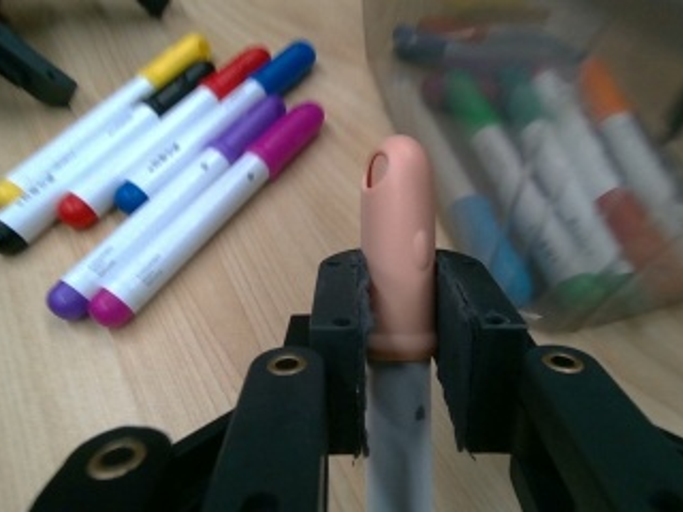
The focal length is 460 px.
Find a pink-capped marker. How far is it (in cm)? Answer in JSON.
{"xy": [139, 280], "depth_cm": 16.7}
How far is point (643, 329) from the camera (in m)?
0.173
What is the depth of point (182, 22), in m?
0.290
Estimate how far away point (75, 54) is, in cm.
27.0
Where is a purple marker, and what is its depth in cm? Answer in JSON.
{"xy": [69, 295], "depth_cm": 16.4}
